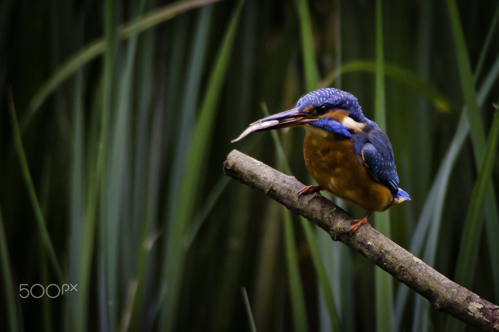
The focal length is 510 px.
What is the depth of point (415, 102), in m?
0.595
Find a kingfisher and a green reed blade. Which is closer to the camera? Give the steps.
Kingfisher: at (342, 150), depth ≈ 35.2 cm
Green reed blade: at (33, 196), depth ≈ 42.2 cm
Comparison: 35.2 < 42.2
Closer to the camera: kingfisher
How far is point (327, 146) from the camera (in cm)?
35.4
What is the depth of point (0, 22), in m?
0.594
